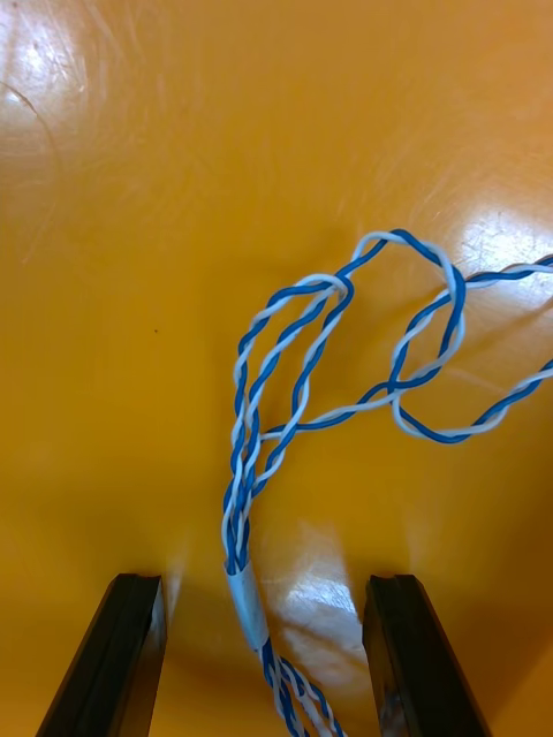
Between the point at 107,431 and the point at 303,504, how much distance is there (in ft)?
0.140

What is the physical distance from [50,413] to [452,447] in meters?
0.081

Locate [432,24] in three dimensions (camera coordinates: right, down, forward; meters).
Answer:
(0.026, -0.055, 0.071)

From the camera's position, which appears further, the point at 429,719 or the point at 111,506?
the point at 111,506

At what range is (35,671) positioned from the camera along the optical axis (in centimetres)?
10.7

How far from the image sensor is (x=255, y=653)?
0.350 feet

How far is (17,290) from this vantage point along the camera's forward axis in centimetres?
8.1

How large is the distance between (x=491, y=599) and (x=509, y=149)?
0.314 feet

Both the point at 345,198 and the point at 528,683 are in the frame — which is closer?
the point at 345,198

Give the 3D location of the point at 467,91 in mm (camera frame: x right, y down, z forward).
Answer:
(33, -46, 74)

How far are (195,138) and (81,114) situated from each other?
1.9cm

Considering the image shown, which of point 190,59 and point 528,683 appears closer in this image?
point 190,59

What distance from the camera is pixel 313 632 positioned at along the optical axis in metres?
0.105

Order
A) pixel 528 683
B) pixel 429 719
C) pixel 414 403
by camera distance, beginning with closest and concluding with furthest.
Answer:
pixel 429 719 → pixel 414 403 → pixel 528 683

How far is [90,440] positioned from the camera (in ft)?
0.295

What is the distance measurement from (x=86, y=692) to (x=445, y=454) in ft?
0.252

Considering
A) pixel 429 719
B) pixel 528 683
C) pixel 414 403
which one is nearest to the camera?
pixel 429 719

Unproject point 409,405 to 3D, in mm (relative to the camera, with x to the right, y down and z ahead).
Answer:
(28, 7, 90)

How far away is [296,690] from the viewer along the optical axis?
10.7 centimetres

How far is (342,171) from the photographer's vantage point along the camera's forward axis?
77 mm

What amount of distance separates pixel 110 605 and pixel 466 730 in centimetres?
6.5

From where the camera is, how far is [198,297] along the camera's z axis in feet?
0.271

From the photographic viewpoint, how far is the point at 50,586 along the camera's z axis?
0.327 ft
